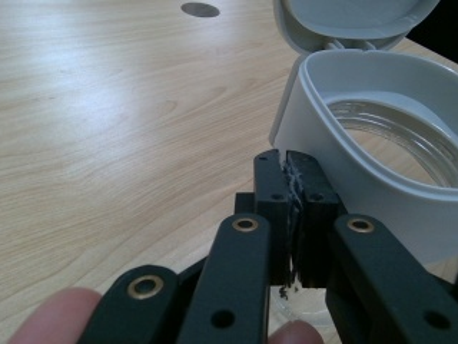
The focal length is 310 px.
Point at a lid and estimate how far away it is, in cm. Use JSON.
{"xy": [355, 25], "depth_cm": 12.8}
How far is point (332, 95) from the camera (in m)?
0.123
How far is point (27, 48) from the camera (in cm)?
27.1
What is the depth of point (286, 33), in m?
0.125
